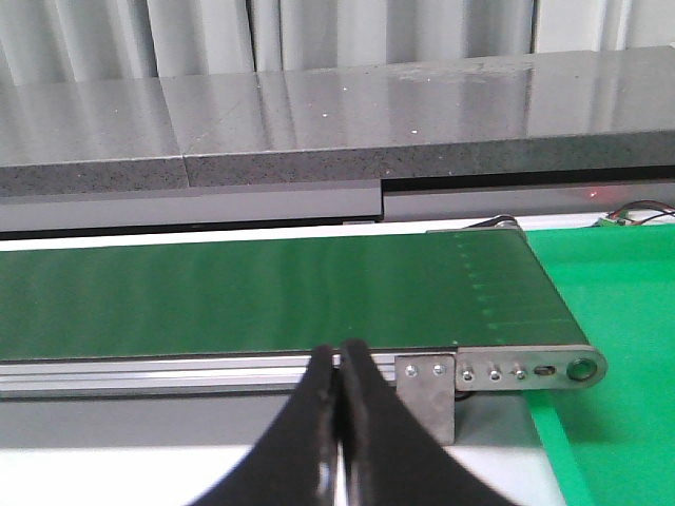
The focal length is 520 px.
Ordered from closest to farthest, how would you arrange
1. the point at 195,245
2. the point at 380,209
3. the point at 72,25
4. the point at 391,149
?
the point at 195,245
the point at 391,149
the point at 380,209
the point at 72,25

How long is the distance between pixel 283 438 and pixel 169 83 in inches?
41.47

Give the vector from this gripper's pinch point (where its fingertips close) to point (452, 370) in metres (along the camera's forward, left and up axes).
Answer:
(0.175, -0.063, -0.041)

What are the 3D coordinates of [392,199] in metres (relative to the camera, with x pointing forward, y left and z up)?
(0.604, -0.068, 0.048)

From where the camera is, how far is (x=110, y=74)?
120.6 cm

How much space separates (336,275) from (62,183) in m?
0.388

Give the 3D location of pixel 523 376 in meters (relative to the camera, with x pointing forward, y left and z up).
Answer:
(0.287, -0.104, -0.075)

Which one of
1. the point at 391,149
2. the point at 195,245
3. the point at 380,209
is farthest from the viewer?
the point at 380,209

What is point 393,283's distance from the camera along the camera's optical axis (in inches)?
14.05

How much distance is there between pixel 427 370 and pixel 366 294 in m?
0.073

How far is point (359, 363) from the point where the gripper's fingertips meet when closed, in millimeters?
18

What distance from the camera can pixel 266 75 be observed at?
1.043m

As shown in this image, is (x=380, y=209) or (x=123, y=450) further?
(x=380, y=209)

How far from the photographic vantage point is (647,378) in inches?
13.77

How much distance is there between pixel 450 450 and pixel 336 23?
103.2cm

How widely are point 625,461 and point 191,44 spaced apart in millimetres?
1162

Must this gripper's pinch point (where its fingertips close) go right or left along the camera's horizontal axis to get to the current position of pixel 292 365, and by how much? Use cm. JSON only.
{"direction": "left", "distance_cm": 2.7}

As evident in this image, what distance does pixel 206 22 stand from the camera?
1128mm

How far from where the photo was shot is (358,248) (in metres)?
0.406

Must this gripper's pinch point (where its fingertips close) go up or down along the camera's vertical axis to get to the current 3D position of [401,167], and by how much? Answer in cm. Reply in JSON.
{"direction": "up", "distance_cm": 11.2}

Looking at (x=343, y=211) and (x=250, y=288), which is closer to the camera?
(x=250, y=288)

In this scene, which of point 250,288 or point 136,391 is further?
point 250,288

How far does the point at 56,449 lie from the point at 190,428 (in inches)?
3.32

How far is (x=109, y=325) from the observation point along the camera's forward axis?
0.335 metres

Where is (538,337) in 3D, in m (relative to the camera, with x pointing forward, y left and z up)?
(0.293, -0.114, -0.054)

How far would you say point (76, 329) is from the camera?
333 millimetres

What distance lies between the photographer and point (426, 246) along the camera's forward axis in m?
0.401
